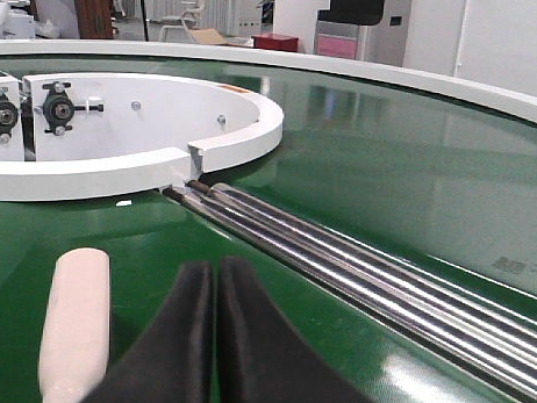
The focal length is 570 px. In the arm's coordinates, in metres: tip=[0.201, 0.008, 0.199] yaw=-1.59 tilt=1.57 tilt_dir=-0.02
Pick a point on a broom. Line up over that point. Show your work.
Broom: at (77, 333)
Spot straight below the gripper: below the picture
Gap right in the picture: about -0.067 m
Gap up in the picture: about 0.164 m
Picture right, in the arm's axes = (cos(yaw), sin(yaw)) = (cos(-1.59), sin(-1.59)) = (-0.019, -1.000)
Picture up, in the arm's axes = (-sin(yaw), cos(yaw)) = (1.000, -0.019)
Move = gap right * picture right + gap up * picture up = -0.067 * (-0.019, -1.000) + 0.164 * (1.000, -0.019) = (0.165, 0.064) m
Target = tip + move = (0.201, 0.008) + (0.165, 0.064) = (0.366, 0.072) m
Length of the move = sqrt(0.165^2 + 0.064^2) = 0.177 m
Already lined up (within 0.02 m)? 0.177 >= 0.02, so no
